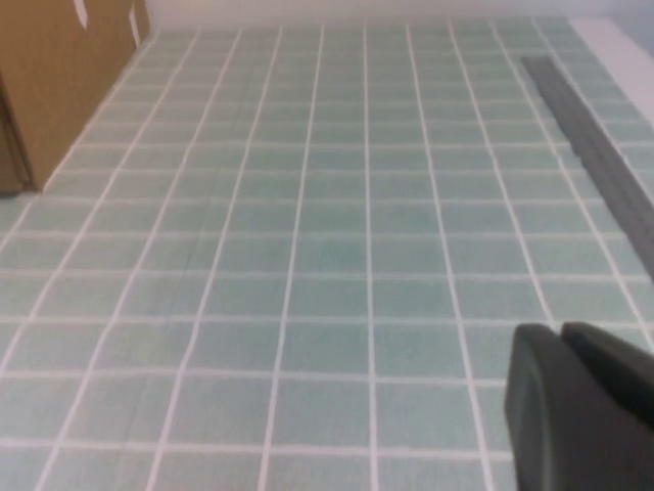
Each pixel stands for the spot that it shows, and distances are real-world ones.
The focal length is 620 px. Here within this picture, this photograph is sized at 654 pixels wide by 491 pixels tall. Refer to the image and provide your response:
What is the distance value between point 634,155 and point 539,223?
130 mm

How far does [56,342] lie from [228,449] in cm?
12.3

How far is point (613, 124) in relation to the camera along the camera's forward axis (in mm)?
520

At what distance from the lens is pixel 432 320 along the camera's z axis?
0.342 m

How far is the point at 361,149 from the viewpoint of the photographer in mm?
498

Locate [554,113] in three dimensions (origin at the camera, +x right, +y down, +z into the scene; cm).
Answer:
(20.4, -12.1, 54.1)

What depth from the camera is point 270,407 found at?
0.298 m

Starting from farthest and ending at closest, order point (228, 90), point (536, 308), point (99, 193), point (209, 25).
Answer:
point (209, 25) → point (228, 90) → point (99, 193) → point (536, 308)

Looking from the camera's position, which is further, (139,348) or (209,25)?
(209,25)

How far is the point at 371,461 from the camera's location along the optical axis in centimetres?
27.4

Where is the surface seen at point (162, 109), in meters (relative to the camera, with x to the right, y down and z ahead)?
(-0.143, -0.130, 0.567)

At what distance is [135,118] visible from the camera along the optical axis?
55.5 cm

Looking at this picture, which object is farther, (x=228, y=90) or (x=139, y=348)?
(x=228, y=90)

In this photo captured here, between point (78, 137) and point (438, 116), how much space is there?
1.013ft

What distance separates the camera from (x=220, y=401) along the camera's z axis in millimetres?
302

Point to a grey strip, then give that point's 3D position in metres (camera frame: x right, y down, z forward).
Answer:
(593,144), at (0.217, -0.085, 0.494)

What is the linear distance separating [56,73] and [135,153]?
82mm

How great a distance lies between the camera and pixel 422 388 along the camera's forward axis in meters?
0.305
